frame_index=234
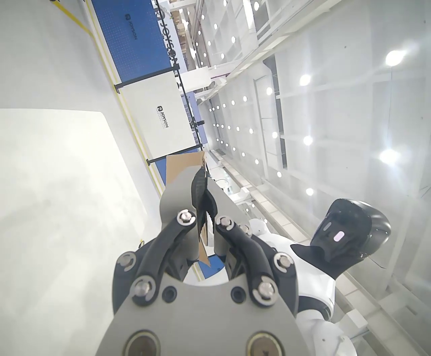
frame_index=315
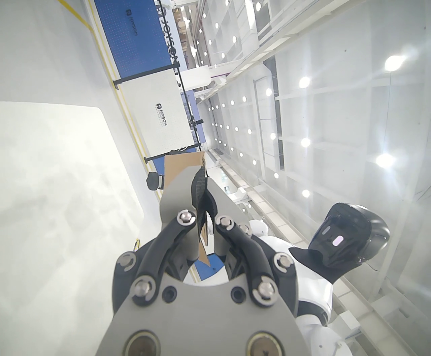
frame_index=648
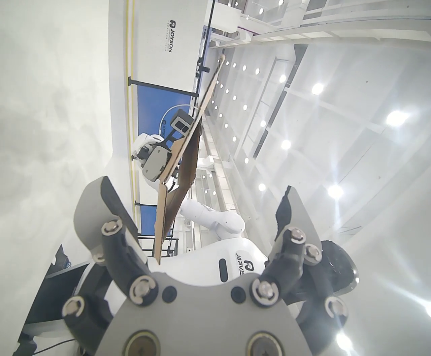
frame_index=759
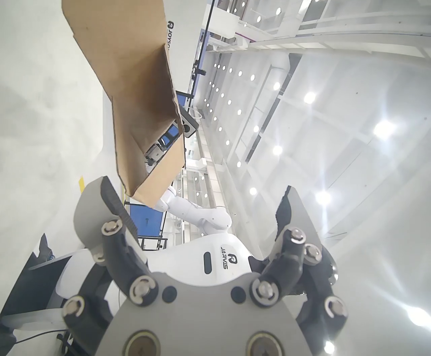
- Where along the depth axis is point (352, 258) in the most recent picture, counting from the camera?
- 11.6ft
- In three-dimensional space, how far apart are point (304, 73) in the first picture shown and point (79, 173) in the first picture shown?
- 18.7ft
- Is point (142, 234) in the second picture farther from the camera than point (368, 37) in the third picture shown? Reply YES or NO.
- NO
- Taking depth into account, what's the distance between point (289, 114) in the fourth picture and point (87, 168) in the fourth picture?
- 19.2ft
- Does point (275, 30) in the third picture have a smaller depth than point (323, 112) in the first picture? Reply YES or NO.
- NO
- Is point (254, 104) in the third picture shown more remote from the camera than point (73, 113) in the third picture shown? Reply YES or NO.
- YES
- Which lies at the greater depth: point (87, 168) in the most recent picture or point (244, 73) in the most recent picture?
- point (244, 73) in the most recent picture
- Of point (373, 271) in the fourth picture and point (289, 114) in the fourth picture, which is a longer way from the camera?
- point (289, 114) in the fourth picture
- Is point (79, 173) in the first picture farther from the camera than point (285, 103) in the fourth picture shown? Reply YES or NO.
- NO
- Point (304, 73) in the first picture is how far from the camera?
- 14.0ft
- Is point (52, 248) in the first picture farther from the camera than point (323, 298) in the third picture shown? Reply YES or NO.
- YES
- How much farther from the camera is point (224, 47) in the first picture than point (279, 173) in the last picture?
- 3.8ft
